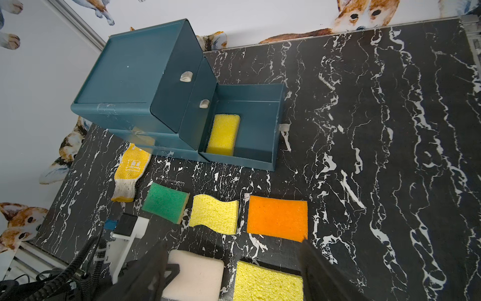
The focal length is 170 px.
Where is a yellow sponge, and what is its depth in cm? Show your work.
Pixel: (223, 134)
Edge pixels: (211, 131), (236, 136)
Size in pixels = sqrt((236 - 211)**2 + (136 - 131)**2) = 25 px
Physical size ~ 7.0 cm
Distance from the camera = focal length * physical size / size in pixels = 170 * 7.0 / 25 = 47.6 cm
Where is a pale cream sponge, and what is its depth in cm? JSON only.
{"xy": [195, 273], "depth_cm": 32.4}
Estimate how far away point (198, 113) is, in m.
0.368
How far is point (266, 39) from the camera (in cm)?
55.7
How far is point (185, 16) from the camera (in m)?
0.562
